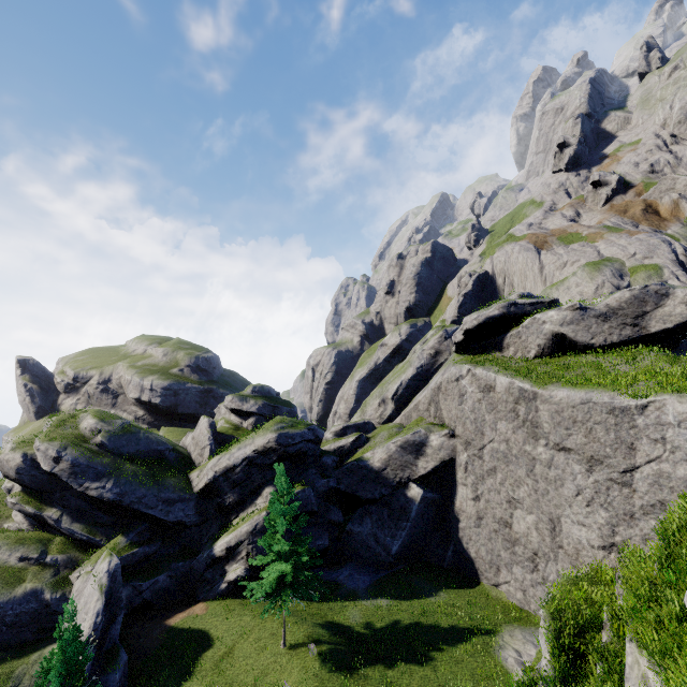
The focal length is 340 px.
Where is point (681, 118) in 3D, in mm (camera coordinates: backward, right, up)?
(-63844, 62746, 41798)

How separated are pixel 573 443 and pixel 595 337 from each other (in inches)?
435

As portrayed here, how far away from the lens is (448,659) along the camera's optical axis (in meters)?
20.0

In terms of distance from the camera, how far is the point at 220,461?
29.7m

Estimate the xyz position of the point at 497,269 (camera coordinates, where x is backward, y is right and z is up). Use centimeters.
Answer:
(-5625, 2522, 1204)

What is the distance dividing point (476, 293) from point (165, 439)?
158ft

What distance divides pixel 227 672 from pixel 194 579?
33.3ft

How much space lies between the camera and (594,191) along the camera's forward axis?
61312mm

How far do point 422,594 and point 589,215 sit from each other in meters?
64.7

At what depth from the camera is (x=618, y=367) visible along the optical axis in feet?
78.4

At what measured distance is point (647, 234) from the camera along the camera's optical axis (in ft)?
146

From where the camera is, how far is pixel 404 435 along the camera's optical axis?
32.4m

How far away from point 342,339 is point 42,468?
57.7 meters

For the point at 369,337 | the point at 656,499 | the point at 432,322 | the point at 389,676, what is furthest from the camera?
the point at 369,337

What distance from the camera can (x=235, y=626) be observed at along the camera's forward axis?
23.5m

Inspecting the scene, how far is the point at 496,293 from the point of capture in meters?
55.3

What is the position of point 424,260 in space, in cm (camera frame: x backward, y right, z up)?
(-7538, 1778, 1825)

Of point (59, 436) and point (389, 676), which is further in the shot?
point (59, 436)

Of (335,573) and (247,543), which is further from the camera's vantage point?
(335,573)

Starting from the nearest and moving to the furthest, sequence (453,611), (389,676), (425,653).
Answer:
(389,676)
(425,653)
(453,611)

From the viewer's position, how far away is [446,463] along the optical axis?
104ft

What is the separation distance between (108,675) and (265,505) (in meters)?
12.5

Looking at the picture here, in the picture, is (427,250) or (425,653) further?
(427,250)
